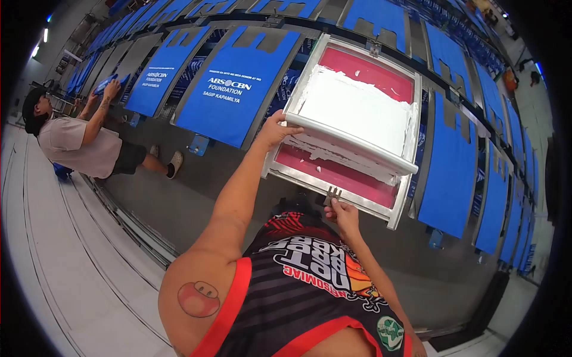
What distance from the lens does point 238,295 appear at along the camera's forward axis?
0.516ft

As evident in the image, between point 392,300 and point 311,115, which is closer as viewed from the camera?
point 392,300

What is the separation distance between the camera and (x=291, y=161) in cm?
56.1

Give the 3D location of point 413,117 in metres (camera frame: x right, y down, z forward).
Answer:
(0.492, -0.228, 0.522)

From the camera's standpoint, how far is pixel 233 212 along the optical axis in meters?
0.363

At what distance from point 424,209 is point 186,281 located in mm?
714

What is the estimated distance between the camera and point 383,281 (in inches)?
13.51

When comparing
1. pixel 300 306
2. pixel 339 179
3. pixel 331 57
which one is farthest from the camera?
pixel 331 57

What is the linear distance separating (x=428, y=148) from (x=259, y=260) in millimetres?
727

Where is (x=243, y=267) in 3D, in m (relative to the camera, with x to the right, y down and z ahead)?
(-0.043, 0.103, 0.192)

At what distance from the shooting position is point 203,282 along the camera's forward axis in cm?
15.6

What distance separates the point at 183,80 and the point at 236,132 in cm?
96.2

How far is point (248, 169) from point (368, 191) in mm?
376

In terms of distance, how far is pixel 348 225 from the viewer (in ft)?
1.422

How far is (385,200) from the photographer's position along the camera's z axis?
526mm

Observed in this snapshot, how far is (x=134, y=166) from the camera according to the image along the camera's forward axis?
1012 millimetres

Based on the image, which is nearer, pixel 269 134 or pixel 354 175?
pixel 269 134

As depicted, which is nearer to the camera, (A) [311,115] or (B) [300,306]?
(B) [300,306]

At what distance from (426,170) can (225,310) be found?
2.444 ft

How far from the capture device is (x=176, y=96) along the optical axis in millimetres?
1594

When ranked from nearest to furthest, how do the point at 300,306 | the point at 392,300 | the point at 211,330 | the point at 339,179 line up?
1. the point at 211,330
2. the point at 300,306
3. the point at 392,300
4. the point at 339,179

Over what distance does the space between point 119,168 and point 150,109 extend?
55.5 cm

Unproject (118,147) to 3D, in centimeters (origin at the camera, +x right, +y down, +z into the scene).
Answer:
(-104.7, -20.6, 82.0)
